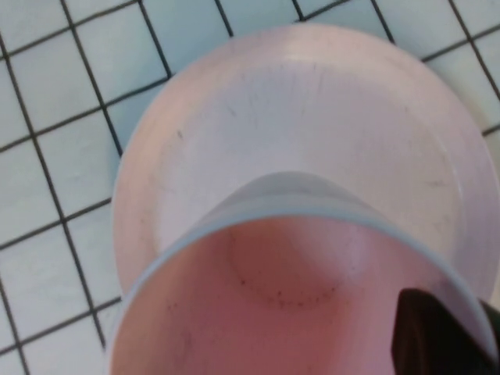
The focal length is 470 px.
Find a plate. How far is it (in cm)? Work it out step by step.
Pixel: (326, 101)
Edge pixels: (123, 156), (491, 163)
Span in pixels = √((491 − 123)² + (163 − 156)²) = 368 px
Real span ≈ 19.1 cm
Distance = focal length × real span ÷ span in pixels = 470 × 19.1 ÷ 368 = 24.4 cm
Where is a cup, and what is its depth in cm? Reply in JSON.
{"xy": [283, 283], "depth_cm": 22.2}
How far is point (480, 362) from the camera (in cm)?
7.7
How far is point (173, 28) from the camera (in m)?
0.27
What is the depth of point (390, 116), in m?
0.25
